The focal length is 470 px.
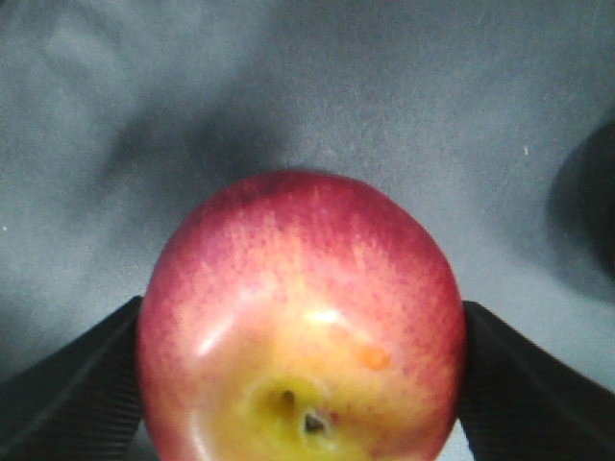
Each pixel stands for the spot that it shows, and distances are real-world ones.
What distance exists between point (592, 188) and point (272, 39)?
0.11m

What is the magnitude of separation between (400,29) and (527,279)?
9.1cm

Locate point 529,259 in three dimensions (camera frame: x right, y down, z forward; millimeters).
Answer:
(73, 15, 159)

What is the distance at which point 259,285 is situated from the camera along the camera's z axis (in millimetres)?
91

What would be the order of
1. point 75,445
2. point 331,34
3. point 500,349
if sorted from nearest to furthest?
point 75,445, point 500,349, point 331,34

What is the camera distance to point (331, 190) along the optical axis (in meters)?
0.10

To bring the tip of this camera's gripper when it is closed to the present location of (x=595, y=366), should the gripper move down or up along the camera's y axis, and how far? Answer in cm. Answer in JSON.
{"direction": "down", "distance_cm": 2.2}

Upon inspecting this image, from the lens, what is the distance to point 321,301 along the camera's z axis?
0.294 feet

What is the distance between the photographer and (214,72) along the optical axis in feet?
0.48

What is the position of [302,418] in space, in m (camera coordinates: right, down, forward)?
(-0.001, 0.039, 0.091)

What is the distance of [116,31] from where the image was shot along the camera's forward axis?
0.469ft

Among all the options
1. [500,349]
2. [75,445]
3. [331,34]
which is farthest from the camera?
[331,34]

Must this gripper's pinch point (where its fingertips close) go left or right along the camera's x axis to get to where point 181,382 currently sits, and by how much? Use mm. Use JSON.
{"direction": "left", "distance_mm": 25}

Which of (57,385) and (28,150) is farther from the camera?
(28,150)

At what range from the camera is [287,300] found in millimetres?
90

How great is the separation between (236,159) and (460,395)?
0.303ft

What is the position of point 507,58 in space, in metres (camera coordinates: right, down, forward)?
(0.061, -0.048, 0.148)

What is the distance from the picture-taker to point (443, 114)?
150mm

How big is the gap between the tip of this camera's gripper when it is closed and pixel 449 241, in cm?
6.3

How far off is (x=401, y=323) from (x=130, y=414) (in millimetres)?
56

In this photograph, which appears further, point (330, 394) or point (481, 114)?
point (481, 114)

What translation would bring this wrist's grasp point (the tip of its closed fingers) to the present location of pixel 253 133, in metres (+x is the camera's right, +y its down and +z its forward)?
(-0.017, -0.056, 0.029)

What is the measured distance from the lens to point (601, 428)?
68 mm

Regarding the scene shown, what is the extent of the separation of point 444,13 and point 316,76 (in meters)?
0.04

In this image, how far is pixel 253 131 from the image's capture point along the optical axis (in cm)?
14.9

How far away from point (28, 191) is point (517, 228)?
156mm

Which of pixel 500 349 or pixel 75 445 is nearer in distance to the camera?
pixel 75 445
